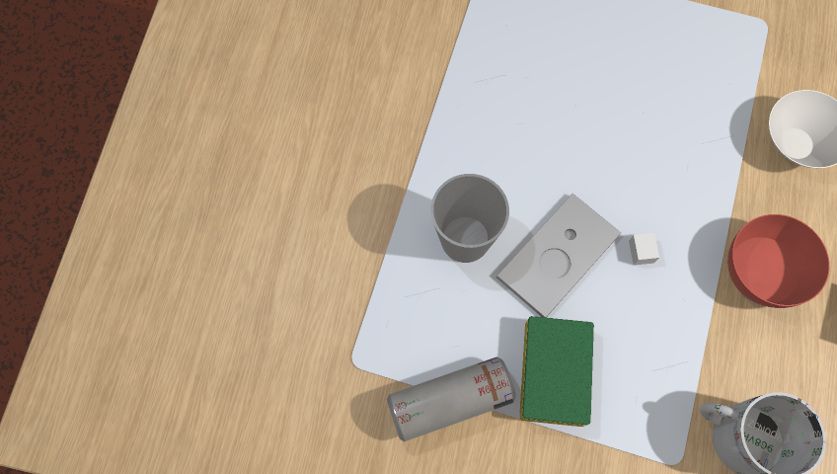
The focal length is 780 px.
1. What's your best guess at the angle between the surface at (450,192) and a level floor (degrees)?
Around 83 deg.
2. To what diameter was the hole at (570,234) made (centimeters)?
Around 1.4 cm.
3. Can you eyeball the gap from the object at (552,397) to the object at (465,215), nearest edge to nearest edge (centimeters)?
Around 8.9 cm.
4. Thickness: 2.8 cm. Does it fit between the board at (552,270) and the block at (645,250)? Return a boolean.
False
